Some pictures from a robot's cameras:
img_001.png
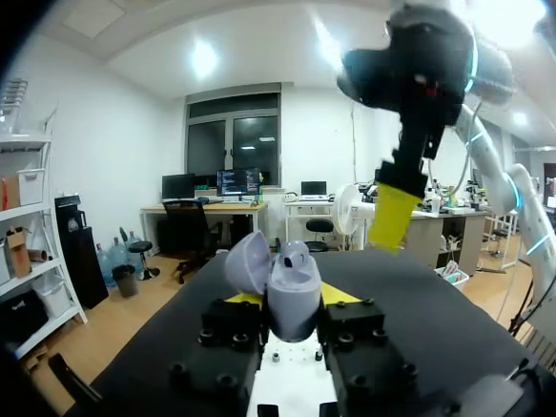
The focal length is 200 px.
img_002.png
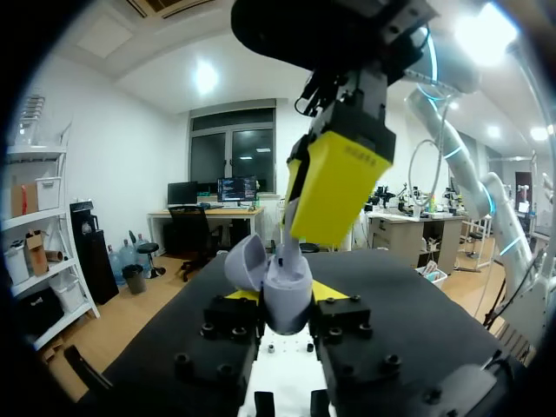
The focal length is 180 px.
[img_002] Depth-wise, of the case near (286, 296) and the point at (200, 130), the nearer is the case near (286, 296).
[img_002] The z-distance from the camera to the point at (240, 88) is 2.20 m.
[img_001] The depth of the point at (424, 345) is 0.20 m.
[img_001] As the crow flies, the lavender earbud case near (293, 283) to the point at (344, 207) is 1.17 m.
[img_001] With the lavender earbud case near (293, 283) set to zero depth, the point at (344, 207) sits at 1.10 m.
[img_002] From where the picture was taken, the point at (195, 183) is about 2.49 m away.
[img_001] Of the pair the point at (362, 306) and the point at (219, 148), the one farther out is the point at (219, 148).
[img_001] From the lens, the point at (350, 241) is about 1.35 m away.
